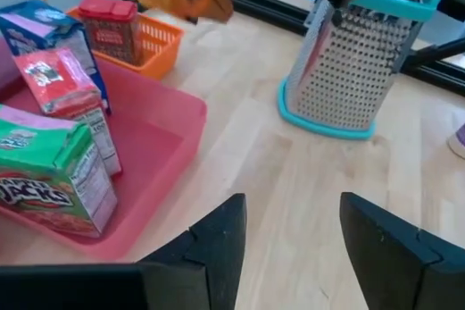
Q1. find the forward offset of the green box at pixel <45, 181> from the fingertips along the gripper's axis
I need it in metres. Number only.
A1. 0.088

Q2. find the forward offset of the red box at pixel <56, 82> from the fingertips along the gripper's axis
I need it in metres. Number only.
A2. 0.130

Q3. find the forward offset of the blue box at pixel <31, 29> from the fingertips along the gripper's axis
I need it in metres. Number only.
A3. 0.183

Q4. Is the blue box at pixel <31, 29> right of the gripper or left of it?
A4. left

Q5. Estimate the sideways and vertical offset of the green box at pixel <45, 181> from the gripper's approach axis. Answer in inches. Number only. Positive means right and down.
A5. -6.6, 1.4

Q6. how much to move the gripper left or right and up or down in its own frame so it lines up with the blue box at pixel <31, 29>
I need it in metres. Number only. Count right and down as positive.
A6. -0.221, -0.072

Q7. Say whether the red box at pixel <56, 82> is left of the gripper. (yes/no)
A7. Yes.

